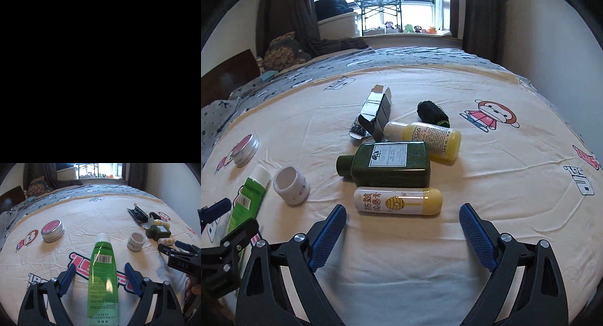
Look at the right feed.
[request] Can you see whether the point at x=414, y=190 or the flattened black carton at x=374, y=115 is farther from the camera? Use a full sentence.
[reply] Of the point at x=414, y=190 and the flattened black carton at x=374, y=115, the one farther from the camera is the flattened black carton at x=374, y=115.
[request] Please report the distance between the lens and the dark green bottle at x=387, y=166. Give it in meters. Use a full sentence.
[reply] The camera is separated from the dark green bottle at x=387, y=166 by 0.12m.
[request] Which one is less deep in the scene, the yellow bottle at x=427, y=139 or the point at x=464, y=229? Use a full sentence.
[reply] Comparing how far the yellow bottle at x=427, y=139 and the point at x=464, y=229 are from the camera, the nearer is the point at x=464, y=229.
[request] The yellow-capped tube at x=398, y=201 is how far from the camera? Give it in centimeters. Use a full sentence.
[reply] Looking through the camera, the yellow-capped tube at x=398, y=201 is about 11cm away.
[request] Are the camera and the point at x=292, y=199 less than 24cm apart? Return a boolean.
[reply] True
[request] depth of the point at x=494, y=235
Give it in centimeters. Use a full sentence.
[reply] In this image, the depth of the point at x=494, y=235 is roughly 7cm.
